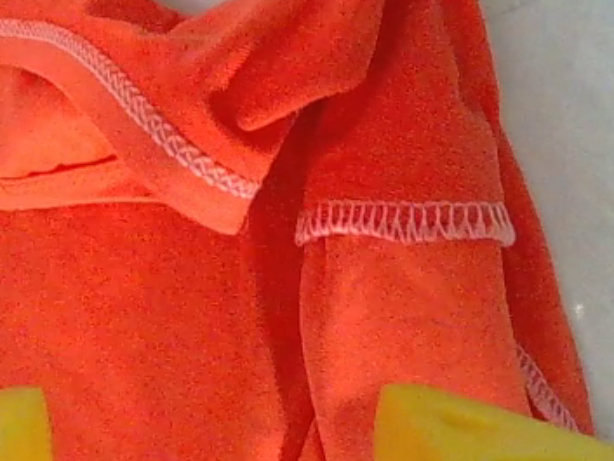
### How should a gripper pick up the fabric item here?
Pinch a raised fold of the fabric gently and lift it slowly so the stitching doesn't snag.

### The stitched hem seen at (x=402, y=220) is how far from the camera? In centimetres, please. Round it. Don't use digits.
thirteen centimetres

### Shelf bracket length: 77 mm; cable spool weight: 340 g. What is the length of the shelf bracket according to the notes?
The shelf bracket is 77 mm long.

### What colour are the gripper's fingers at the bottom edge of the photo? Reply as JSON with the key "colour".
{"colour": "yellow"}

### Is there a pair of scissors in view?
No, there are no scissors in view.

